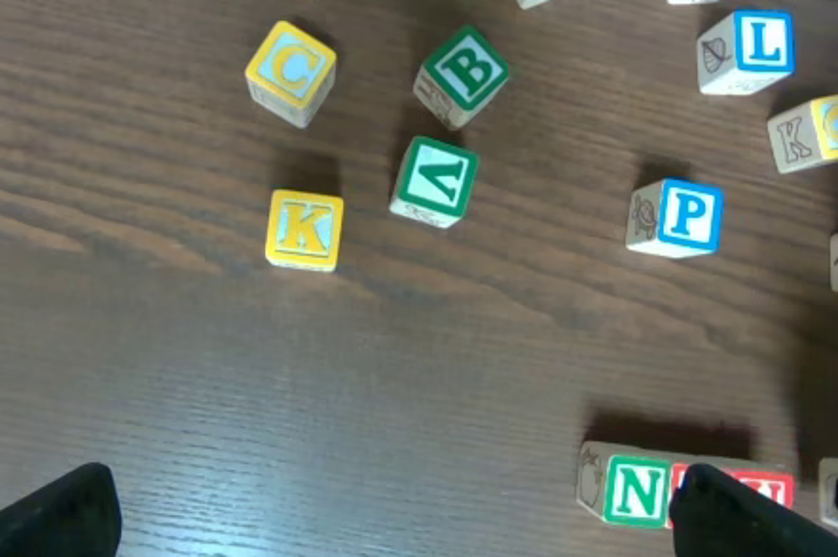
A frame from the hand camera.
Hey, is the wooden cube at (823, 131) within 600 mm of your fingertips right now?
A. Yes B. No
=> A. Yes
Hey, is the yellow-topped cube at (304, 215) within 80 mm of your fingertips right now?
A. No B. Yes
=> A. No
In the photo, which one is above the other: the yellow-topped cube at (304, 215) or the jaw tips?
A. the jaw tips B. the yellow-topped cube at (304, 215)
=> B. the yellow-topped cube at (304, 215)
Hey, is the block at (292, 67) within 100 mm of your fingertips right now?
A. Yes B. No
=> B. No
